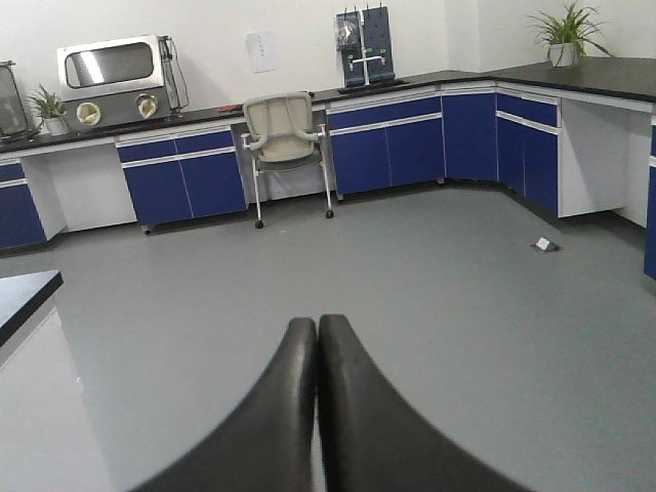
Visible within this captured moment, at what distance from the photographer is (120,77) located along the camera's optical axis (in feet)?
11.450

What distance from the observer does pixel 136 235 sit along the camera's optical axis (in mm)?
3682

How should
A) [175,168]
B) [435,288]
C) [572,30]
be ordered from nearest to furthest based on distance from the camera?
[435,288]
[572,30]
[175,168]

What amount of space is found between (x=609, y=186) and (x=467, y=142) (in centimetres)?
101.6

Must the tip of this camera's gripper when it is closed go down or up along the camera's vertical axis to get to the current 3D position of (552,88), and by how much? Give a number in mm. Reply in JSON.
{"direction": "up", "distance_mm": 669}

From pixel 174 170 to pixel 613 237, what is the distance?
2655 millimetres

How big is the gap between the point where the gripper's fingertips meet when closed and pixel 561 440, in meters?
1.509

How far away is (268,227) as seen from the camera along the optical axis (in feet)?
11.153

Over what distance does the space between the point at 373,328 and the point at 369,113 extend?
1.840m

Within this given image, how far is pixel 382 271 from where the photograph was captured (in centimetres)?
247.8

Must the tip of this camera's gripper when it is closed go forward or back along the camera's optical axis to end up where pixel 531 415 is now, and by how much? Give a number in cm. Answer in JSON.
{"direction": "forward", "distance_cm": 134.0}

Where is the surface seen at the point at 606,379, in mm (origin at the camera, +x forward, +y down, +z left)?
(1548, 486, -881)

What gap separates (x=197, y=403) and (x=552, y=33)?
282.7 centimetres

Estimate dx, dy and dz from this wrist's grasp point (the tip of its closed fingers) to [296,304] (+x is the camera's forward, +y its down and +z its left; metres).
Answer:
(2.161, 0.351, 0.093)

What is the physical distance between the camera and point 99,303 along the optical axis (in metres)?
2.638

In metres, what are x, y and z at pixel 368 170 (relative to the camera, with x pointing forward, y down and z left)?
(3.565, -0.356, -0.363)

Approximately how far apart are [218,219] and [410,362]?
229.6cm

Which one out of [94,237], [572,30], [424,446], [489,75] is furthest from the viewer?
[94,237]

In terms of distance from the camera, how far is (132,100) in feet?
11.352

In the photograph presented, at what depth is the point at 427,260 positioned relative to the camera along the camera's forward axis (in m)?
2.518

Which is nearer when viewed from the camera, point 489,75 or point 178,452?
point 178,452

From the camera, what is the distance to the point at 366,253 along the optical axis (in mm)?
2715

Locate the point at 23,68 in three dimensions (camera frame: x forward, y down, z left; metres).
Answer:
(3.823, -1.148, 2.213)

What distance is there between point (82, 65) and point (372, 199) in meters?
2.215

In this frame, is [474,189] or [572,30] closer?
[572,30]

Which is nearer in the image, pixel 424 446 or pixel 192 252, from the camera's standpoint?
pixel 424 446

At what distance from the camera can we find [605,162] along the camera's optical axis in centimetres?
252.0
